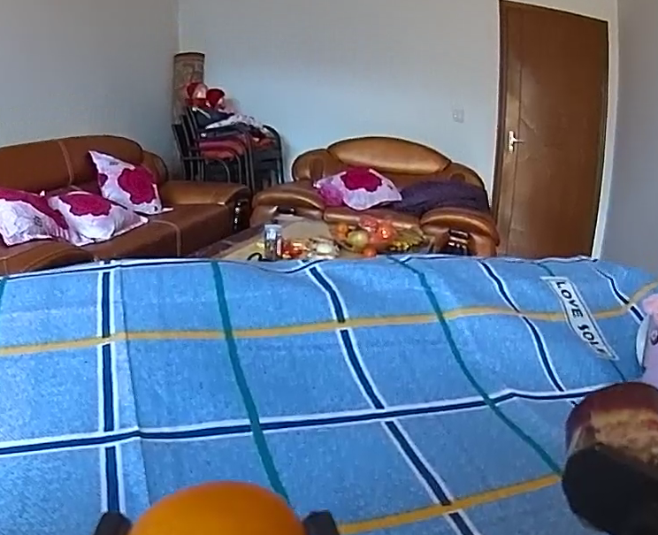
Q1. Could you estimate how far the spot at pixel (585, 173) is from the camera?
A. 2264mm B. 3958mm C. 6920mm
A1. B.

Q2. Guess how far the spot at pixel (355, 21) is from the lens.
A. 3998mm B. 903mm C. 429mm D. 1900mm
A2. A.

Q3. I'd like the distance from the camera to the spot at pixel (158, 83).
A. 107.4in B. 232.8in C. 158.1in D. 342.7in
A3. C.

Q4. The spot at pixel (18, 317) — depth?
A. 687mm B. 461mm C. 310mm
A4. C.

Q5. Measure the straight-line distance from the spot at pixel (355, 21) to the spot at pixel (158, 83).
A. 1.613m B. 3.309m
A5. A.

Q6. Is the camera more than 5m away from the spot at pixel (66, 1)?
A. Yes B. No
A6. B.

